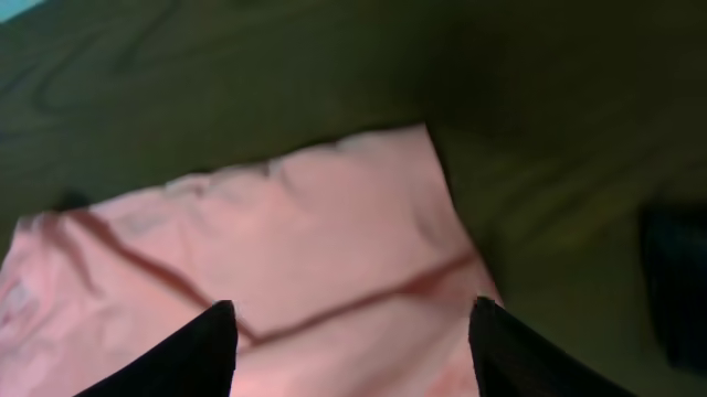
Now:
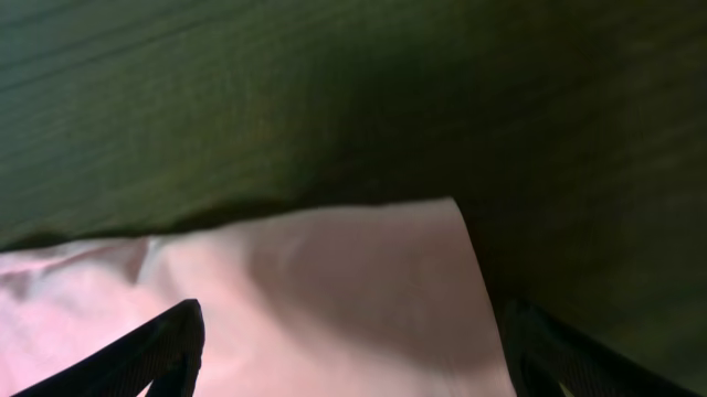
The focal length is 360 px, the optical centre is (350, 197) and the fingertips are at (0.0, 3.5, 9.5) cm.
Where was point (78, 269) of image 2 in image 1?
[232, 178]
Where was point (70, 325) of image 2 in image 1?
[228, 208]
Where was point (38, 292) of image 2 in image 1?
[209, 192]
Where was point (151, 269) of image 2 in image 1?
[276, 171]
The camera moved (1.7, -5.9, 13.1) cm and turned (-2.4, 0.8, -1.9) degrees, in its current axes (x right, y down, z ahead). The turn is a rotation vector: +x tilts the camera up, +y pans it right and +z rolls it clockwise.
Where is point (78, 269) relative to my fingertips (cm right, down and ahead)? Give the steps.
Match in image 1: (232, 178)
Lens distortion: small
Corrected for the turn = (232, 178) rotated by (2.4, -0.8, 1.9) degrees = (227, 159)
Shift in x = 227 - 78 = 149 px
Pixels from centre = 227 - 350 = -123 px
Depth = (focal length · move right - pixels from centre · move ahead) / shift = (360 · 1.7 - (-123) · 13.1) / 149 = (612 - (-1611.3)) / 149 = 2223.3 / 149 = 14.9 cm
Right of the camera ≈ -11.4 cm
Down from the camera ≈ 3.1 cm
Offset = (right, down, depth) - fingertips = (-11.4, 3.1, 14.9) - (0.0, 3.5, 9.5) = (-11.4, -0.4, 5.4) cm
Would closing now pinch that exact spot? no
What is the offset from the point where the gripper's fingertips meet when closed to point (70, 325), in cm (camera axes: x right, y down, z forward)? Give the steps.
Match in image 1: (228, 208)
Lens distortion: small
Corrected for the turn = (228, 208) rotated by (2.4, -0.8, 1.9) degrees = (222, 189)
Shift in x = 222 - 70 = 152 px
Pixels from centre = 222 - 350 = -128 px
Depth = (focal length · move right - pixels from centre · move ahead) / shift = (360 · 1.7 - (-128) · 13.1) / 152 = (612 - (-1676.8)) / 152 = 2288.8 / 152 = 15.1 cm
Right of the camera ≈ -11.9 cm
Down from the camera ≈ 5.5 cm
Offset = (right, down, depth) - fingertips = (-11.9, 5.5, 15.1) - (0.0, 3.5, 9.5) = (-11.9, 2.0, 5.6) cm
Would closing now pinch that exact spot? no
